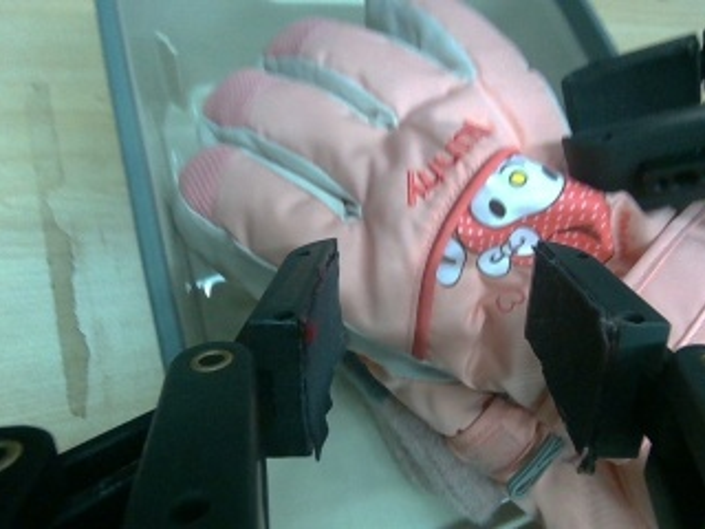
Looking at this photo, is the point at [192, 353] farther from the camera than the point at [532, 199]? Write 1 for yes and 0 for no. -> 0
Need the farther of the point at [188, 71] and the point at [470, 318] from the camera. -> The point at [188, 71], by depth.
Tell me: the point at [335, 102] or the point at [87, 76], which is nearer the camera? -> Closer: the point at [335, 102]
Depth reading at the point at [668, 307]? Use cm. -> Estimated at 10.4 centimetres.
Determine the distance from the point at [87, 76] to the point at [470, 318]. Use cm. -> Around 21.3 centimetres, point to point.
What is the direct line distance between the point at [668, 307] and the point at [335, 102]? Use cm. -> Somewhere around 9.8 centimetres.
